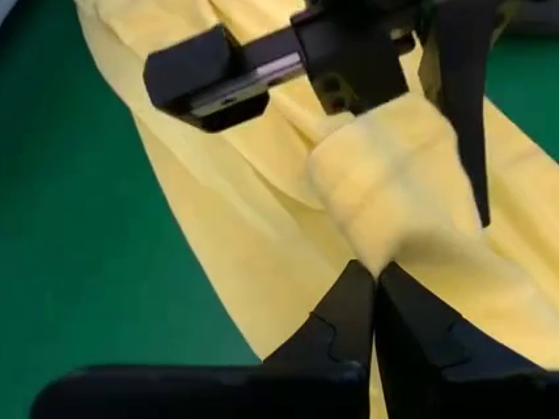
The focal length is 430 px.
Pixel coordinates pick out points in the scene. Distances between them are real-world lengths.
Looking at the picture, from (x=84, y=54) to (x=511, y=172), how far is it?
0.387 metres

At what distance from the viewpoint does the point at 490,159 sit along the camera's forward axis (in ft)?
0.984

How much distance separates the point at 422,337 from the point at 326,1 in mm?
123

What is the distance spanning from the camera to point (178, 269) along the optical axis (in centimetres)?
30.9

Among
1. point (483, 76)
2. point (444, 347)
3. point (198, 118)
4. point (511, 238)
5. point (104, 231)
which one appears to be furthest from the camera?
point (104, 231)

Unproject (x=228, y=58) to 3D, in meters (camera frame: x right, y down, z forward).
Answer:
(-0.017, -0.053, 0.149)

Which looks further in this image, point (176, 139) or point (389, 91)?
point (176, 139)

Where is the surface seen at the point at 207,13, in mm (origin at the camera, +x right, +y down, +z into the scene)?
(-66, -183, 400)

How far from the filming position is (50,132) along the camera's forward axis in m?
0.378

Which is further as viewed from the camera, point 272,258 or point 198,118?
point 272,258

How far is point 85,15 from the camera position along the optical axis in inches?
16.90

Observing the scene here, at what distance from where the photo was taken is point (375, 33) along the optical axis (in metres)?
0.143

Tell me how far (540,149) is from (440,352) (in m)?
0.301

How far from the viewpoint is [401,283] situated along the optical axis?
0.286 ft

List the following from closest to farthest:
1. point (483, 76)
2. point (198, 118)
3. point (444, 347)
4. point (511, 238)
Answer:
point (444, 347)
point (483, 76)
point (198, 118)
point (511, 238)

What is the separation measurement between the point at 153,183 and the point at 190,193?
0.114ft

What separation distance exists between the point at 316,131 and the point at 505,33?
0.626 ft

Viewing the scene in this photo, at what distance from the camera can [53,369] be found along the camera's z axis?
294mm

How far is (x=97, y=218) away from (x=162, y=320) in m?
0.099

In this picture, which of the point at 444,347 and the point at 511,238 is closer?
the point at 444,347

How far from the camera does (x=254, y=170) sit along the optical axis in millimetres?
321

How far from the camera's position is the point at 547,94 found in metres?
0.318

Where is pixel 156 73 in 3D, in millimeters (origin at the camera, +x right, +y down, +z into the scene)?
(-43, -48, 154)
